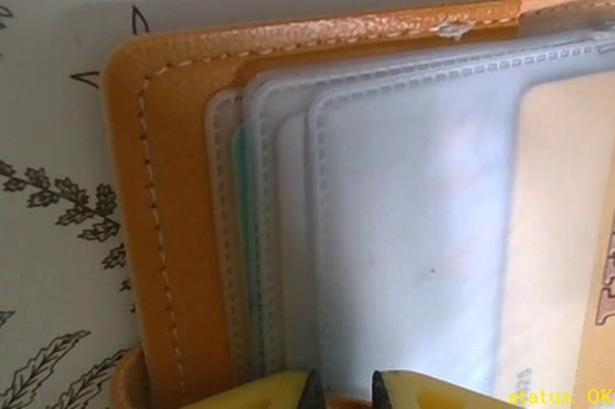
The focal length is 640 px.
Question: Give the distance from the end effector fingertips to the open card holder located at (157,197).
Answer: 4.3 cm

